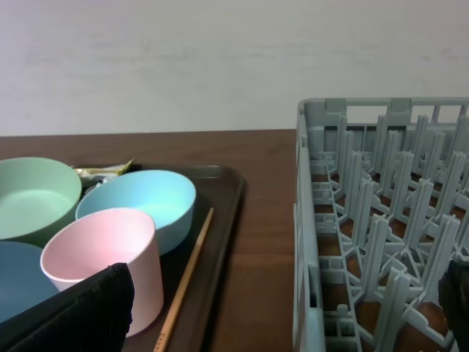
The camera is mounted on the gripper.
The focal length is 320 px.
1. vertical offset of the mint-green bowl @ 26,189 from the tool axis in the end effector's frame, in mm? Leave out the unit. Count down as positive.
104
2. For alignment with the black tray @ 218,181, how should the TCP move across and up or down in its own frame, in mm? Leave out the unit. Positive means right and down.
[-93, 128]
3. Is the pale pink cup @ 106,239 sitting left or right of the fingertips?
left
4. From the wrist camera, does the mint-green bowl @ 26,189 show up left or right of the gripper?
left
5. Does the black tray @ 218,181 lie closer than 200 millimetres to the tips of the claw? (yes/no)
No.
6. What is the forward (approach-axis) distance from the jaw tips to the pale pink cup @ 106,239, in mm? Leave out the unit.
147
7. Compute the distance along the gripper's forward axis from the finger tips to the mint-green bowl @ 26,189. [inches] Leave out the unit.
10.5
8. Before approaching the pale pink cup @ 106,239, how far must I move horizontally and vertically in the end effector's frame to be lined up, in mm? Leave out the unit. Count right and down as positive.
[-149, 89]
